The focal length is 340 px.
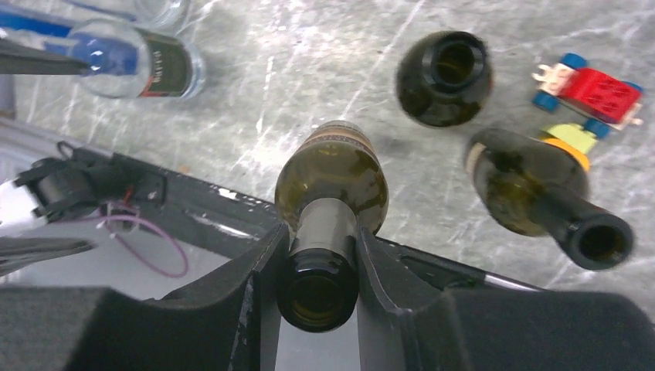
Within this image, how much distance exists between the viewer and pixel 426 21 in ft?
1.37

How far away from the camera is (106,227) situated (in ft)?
2.08

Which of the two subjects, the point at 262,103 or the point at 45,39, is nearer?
the point at 45,39

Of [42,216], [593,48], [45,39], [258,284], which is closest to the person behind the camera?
[258,284]

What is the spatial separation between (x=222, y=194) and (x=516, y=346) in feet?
1.84

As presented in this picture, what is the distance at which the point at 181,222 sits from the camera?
0.58 m

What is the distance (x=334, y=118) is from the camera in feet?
1.56

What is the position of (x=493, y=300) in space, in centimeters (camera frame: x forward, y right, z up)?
(3.3, 1.6, -1.1)

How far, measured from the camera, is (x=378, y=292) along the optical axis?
0.242 ft

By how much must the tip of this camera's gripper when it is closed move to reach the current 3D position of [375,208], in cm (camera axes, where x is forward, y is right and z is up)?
(4.8, 3.0, 0.4)

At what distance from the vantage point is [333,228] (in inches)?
5.49

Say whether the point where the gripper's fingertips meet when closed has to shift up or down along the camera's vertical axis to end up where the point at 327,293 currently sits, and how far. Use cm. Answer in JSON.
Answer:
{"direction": "down", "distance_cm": 1.8}

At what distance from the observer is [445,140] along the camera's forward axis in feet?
1.46

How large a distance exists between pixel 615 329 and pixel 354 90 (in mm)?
452

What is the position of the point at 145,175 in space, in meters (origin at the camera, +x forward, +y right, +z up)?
(0.577, -0.326, 0.016)

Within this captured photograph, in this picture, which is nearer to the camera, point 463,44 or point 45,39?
point 463,44

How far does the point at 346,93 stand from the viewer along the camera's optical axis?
1.524 ft

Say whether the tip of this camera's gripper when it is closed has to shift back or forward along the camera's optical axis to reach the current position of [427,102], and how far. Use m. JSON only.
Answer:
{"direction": "forward", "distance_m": 0.097}

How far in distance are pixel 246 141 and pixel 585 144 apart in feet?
1.47

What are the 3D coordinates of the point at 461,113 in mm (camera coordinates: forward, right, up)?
(246, 94, 52)

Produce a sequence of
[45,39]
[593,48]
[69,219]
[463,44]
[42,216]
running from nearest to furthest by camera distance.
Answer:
1. [463,44]
2. [45,39]
3. [593,48]
4. [42,216]
5. [69,219]

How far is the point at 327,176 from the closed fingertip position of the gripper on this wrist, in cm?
4.6

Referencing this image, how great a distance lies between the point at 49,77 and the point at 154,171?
0.865 ft

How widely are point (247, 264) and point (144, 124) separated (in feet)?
1.88

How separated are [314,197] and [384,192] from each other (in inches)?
1.78

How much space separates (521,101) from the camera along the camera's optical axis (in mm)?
410

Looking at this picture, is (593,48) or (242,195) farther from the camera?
(242,195)
